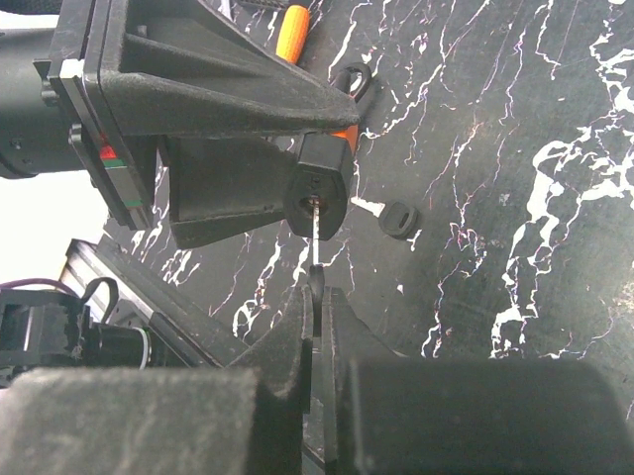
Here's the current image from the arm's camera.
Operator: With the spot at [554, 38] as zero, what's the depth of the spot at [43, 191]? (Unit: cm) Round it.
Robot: 36 cm.
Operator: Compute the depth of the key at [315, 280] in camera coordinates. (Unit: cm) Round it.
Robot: 14 cm.
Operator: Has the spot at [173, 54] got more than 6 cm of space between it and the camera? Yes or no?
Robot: Yes.
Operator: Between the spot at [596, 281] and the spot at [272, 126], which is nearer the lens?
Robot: The spot at [272, 126].
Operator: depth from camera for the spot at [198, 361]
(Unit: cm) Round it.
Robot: 40 cm.
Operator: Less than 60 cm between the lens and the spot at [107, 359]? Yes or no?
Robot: Yes.
